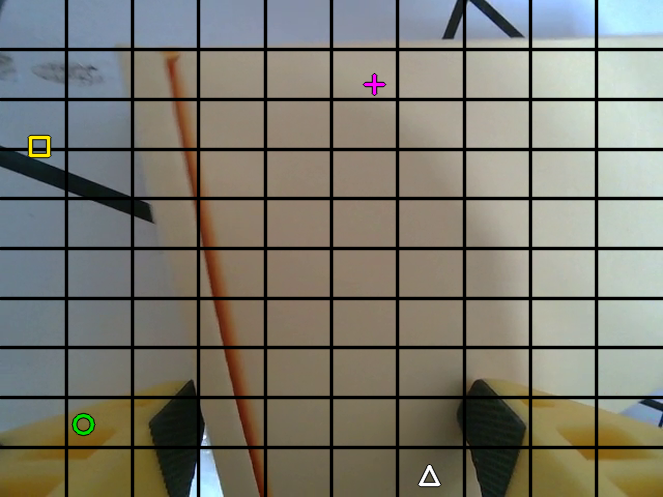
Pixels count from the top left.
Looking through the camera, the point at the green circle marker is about 2.8 inches away.
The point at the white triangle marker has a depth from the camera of 3.5 inches.
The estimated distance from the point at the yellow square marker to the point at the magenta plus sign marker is 2.8 inches.
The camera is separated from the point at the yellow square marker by 3.4 inches.
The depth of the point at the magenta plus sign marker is 3.0 inches.
